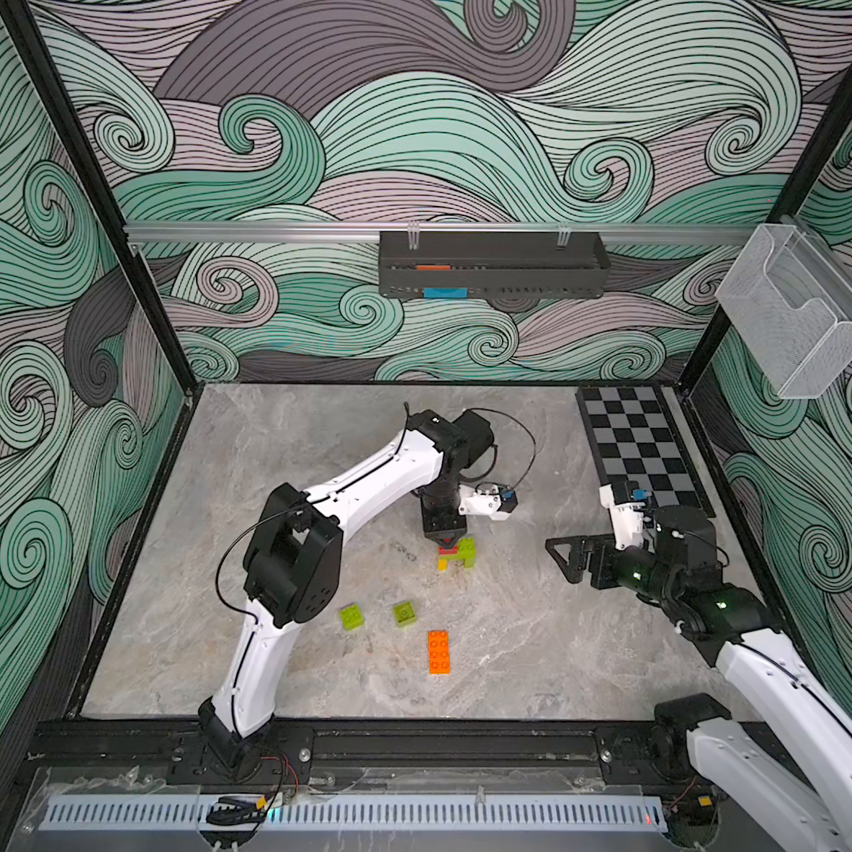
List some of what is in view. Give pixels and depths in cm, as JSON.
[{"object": "green hollow lego brick", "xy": [405, 613], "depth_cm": 87.0}, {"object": "orange long lego brick", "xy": [439, 646], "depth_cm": 84.9}, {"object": "small green studded lego brick", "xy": [351, 616], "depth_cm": 86.8}, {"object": "black base rail", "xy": [621, 753], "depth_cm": 74.1}]
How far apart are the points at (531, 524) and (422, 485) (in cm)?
42.4
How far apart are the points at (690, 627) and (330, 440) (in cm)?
78.1
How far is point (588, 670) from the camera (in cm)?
83.0
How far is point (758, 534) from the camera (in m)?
1.030
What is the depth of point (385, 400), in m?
1.209
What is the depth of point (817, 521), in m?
0.887
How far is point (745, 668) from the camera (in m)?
0.520
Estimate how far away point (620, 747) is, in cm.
74.1
